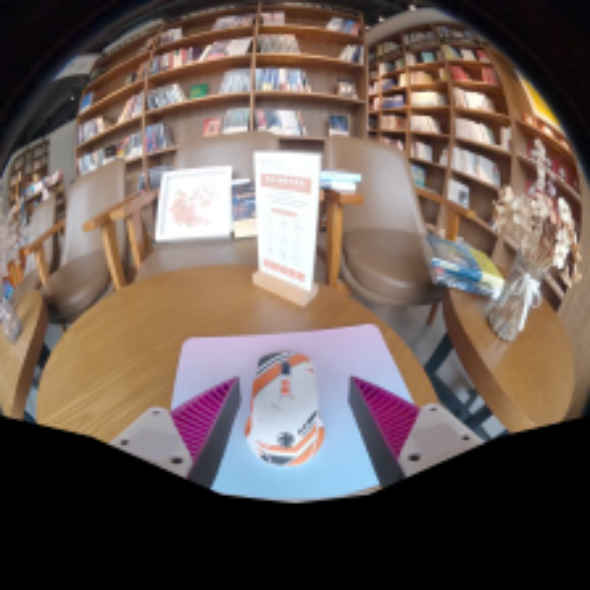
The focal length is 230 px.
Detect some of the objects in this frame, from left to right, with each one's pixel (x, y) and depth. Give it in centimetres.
1. white framed picture: [193, 204], 74.5 cm
2. book: [212, 127], 139.8 cm
3. brown leather chair: [235, 151], 77.1 cm
4. book: [243, 190], 77.1 cm
5. white menu sign: [285, 183], 27.2 cm
6. white and orange mouse: [285, 428], 16.5 cm
7. book: [330, 175], 57.2 cm
8. book: [338, 125], 144.9 cm
9. pastel mouse pad: [343, 464], 16.3 cm
10. brown leather chair: [385, 259], 68.6 cm
11. book: [420, 175], 222.0 cm
12. book: [456, 193], 164.5 cm
13. book: [470, 262], 40.6 cm

